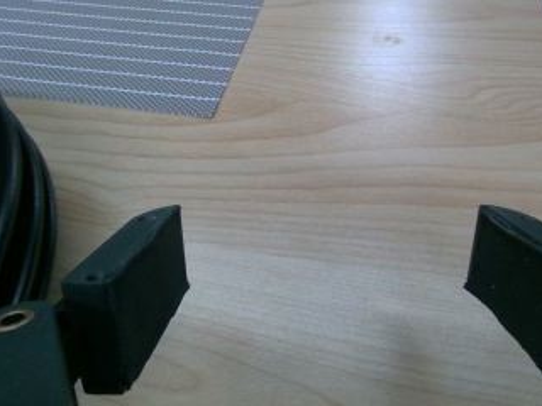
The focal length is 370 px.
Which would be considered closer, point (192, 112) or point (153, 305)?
point (153, 305)

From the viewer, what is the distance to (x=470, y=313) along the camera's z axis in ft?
0.401

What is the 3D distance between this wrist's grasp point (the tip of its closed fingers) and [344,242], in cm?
3.3

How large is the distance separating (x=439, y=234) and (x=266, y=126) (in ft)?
0.302

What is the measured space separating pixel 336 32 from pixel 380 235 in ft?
0.449

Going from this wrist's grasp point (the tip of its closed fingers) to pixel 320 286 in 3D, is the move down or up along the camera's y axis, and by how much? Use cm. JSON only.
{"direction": "down", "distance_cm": 2.4}

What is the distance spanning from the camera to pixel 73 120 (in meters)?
0.189

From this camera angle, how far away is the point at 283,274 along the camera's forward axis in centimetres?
13.6

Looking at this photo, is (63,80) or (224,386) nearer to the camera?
(224,386)

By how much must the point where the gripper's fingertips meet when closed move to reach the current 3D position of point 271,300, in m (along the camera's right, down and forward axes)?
(-0.017, 0.028, 0.020)

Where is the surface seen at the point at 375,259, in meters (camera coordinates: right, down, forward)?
(0.039, 0.021, 0.136)

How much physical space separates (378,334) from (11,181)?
12.0 cm

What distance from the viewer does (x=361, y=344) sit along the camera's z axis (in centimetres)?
12.0

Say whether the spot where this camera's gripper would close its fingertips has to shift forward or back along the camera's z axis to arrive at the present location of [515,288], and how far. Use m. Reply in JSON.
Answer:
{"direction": "back", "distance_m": 0.037}

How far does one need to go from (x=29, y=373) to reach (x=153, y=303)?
0.028 metres

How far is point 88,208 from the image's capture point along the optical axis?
0.159m

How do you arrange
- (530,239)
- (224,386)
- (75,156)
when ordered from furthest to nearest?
1. (75,156)
2. (224,386)
3. (530,239)

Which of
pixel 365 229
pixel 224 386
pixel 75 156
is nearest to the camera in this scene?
pixel 224 386

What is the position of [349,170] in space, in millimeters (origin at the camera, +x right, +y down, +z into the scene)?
(35, -14, 160)

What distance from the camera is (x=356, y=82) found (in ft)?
0.627

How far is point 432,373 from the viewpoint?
0.371ft

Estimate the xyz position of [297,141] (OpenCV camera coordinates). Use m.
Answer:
(0.013, -0.029, 0.171)

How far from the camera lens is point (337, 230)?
14.4 cm

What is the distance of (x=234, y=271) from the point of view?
138 millimetres

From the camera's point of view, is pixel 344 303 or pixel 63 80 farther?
pixel 63 80

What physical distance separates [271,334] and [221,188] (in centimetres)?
6.5

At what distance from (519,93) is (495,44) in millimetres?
42
